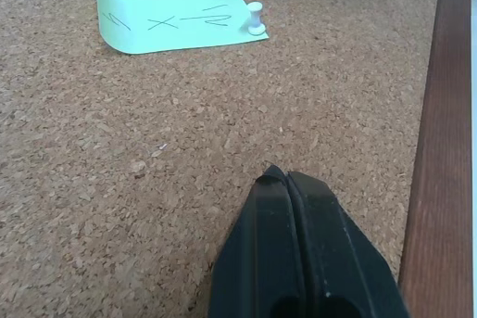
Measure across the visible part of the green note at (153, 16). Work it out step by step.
Actual size: about 6.4 cm
Opposite edges: (99, 12), (246, 25)
Size in pixels = sqrt((246 - 99)^2 + (25 - 12)^2) = 148 px
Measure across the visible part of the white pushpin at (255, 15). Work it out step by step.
Actual size: about 1.3 cm
Opposite edges: (255, 2), (257, 34)
Size in pixels = sqrt((257 - 255)^2 + (34 - 2)^2) = 32 px
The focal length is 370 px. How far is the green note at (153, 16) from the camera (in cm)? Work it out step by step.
Distance from the camera = focal length * actual size / size in pixels = 370 * 6.4 / 148 = 16.0 cm
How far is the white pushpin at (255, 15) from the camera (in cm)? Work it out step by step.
Distance from the camera = focal length * actual size / size in pixels = 370 * 1.3 / 32 = 15.0 cm
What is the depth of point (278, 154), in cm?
11.7
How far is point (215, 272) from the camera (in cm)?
7.0
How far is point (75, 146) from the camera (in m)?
0.11
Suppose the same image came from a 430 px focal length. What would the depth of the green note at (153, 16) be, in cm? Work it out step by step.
Distance from the camera = focal length * actual size / size in pixels = 430 * 6.4 / 148 = 18.6 cm
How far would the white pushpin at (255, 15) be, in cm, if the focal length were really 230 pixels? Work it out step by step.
Distance from the camera = focal length * actual size / size in pixels = 230 * 1.3 / 32 = 9.3 cm
